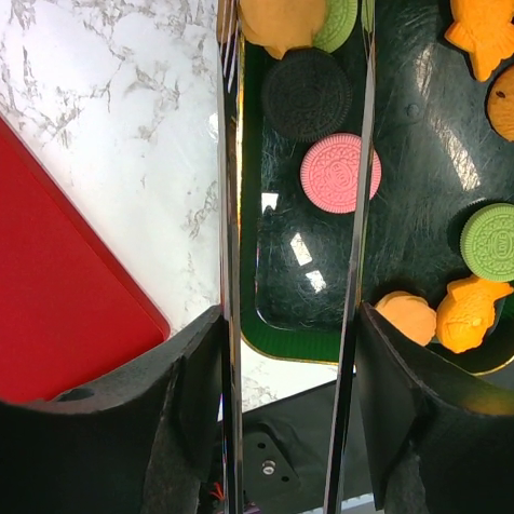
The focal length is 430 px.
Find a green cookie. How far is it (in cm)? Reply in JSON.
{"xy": [340, 19], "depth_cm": 20.3}
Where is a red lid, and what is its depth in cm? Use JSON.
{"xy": [29, 248], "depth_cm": 26.9}
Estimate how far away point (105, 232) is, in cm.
26.8
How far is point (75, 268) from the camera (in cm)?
27.3
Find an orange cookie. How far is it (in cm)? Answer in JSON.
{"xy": [282, 22], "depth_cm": 19.0}
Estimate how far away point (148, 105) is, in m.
0.235
